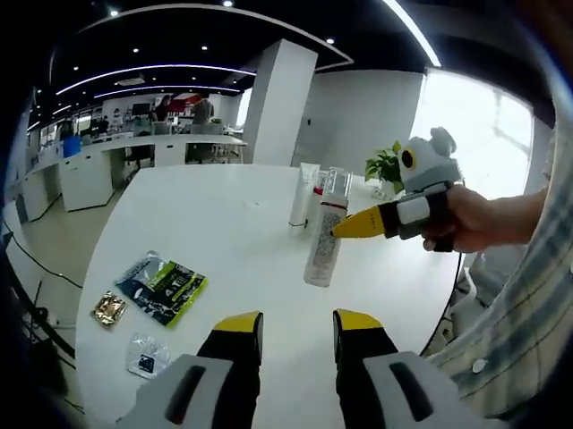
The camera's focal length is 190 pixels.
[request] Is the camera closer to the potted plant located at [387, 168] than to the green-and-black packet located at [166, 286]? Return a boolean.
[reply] False
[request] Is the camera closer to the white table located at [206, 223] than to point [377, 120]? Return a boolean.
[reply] True
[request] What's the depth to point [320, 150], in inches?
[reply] 125.3
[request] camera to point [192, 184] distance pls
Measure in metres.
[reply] 0.634
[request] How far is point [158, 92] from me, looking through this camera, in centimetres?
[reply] 343.7
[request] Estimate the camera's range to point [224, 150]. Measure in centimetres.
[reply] 300.1
